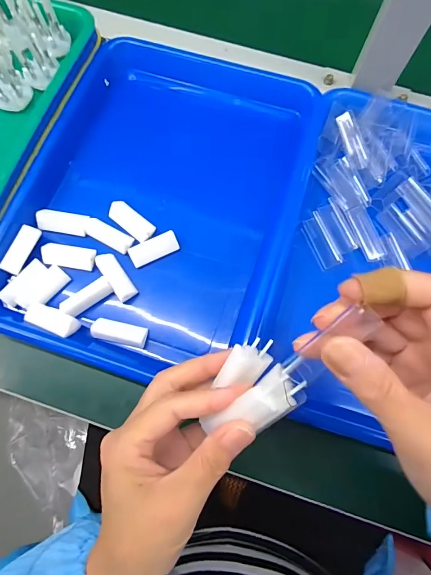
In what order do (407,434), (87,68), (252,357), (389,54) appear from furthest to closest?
(87,68) > (389,54) > (252,357) > (407,434)

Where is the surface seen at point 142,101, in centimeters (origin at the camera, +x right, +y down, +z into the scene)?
(-8.3, -21.0, 39.3)

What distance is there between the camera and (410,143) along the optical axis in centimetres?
34.8

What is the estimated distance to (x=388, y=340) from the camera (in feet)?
0.66

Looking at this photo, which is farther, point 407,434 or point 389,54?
point 389,54

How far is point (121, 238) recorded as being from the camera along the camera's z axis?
332 millimetres

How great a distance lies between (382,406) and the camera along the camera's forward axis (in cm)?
16.1

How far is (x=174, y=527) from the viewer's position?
0.19 meters

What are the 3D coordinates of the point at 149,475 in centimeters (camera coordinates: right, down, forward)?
(-3.8, 10.9, 20.2)

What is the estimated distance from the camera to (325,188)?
1.130ft

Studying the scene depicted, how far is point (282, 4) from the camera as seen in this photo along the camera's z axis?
111.9cm

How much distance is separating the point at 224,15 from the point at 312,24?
11.50 inches

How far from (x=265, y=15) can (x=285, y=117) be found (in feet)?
3.49

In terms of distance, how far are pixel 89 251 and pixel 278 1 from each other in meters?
1.23

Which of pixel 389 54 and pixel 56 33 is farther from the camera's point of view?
pixel 56 33

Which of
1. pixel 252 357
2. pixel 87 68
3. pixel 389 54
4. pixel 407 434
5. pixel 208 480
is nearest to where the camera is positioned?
pixel 407 434

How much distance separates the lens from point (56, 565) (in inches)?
8.62

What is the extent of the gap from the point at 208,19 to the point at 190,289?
48.52 inches

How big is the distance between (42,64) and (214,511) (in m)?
0.57

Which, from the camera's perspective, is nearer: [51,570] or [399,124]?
[51,570]

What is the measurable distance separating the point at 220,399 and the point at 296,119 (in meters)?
0.30

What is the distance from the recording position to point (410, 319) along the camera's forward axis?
0.607 feet

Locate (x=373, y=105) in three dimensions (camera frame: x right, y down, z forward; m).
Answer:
(0.159, -0.184, 0.350)
